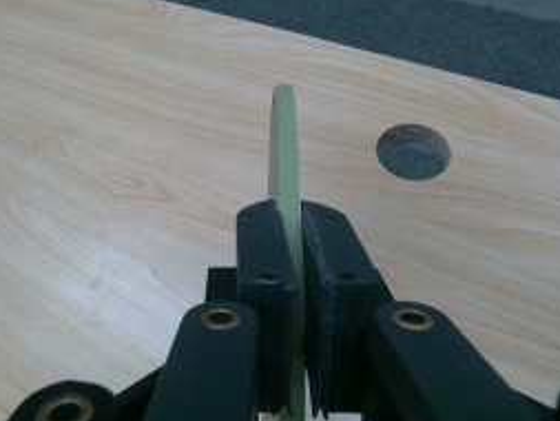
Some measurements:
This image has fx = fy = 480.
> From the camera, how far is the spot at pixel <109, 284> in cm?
29.5
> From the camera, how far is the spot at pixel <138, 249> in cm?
30.8
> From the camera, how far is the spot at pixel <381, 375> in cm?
6.7
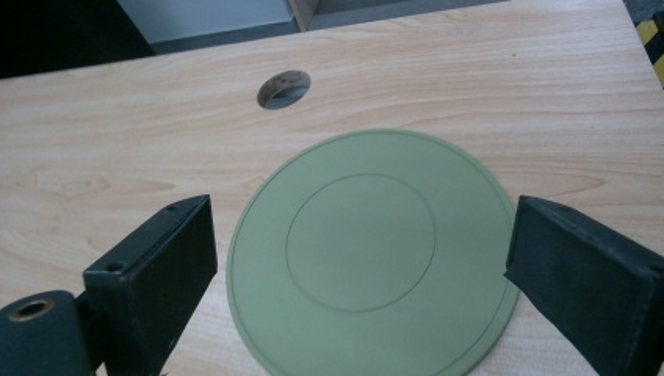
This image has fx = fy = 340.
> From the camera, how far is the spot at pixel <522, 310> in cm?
14.9
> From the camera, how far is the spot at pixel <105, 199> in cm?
27.8
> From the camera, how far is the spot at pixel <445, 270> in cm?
16.4
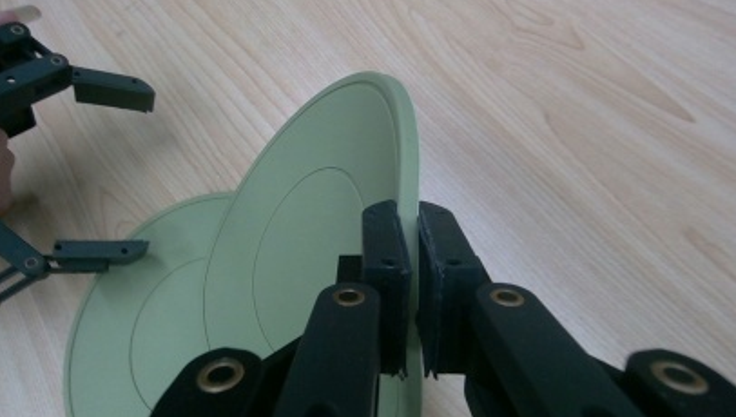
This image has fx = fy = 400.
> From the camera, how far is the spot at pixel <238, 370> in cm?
5.9
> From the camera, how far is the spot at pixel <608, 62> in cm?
22.9
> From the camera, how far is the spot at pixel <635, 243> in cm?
19.3
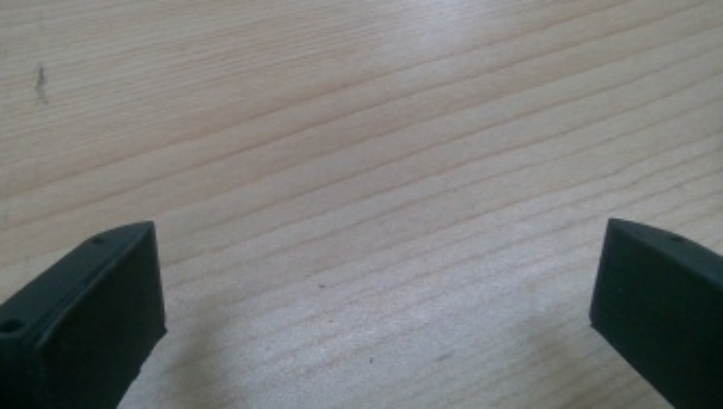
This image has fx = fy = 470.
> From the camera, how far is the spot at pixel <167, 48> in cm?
15.4
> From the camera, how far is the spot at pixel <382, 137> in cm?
13.8
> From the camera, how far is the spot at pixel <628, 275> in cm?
7.8
